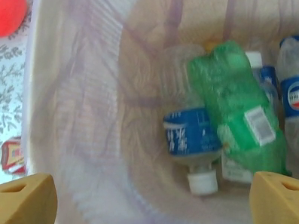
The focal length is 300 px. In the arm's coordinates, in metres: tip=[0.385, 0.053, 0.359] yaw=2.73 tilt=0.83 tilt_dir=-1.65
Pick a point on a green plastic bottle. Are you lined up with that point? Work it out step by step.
Green plastic bottle: pixel (241, 114)
Where the gripper would land if lowered vertically: (231, 179)
Offset right in the picture ≈ 0.020 m
Offset up in the picture ≈ 0.057 m
Picture right, in the arm's axes = (cos(yaw), sin(yaw)) = (cos(2.73), sin(2.73)) = (-0.916, 0.400)
Picture up, in the arm's axes = (-sin(yaw), cos(yaw)) = (-0.400, -0.916)
Move = offset right · picture right + offset up · picture up = 0.020 · (-0.916, 0.400) + 0.057 · (-0.400, -0.916) = (-0.041, -0.044) m
New position = tip + move = (0.385, 0.053) + (-0.041, -0.044) = (0.344, 0.009) m
Distance to move = √((-0.041)² + (-0.044)²) = 0.060 m
Lined up (within 0.02 m)? 0.060 ≥ 0.02, so no
